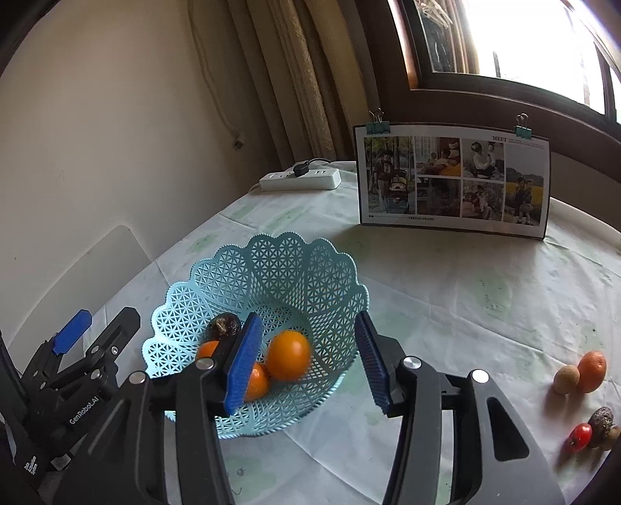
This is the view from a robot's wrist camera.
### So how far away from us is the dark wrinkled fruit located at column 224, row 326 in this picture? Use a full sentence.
Relative to the camera, the dark wrinkled fruit located at column 224, row 326 sits at a depth of 21.8 cm.

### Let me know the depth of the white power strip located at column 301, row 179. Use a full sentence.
The camera sees the white power strip located at column 301, row 179 at a depth of 47.4 cm.

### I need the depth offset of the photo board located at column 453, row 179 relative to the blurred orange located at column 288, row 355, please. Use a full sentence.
The photo board located at column 453, row 179 is more remote from the camera than the blurred orange located at column 288, row 355 by 8.9 cm.

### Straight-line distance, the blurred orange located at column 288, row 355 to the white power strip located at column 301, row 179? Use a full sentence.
Measured point to point, the blurred orange located at column 288, row 355 and the white power strip located at column 301, row 179 are 38.5 cm apart.

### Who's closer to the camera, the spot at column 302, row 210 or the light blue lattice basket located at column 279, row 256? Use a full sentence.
When the spot at column 302, row 210 and the light blue lattice basket located at column 279, row 256 are compared by distance to the camera, the closer is the light blue lattice basket located at column 279, row 256.

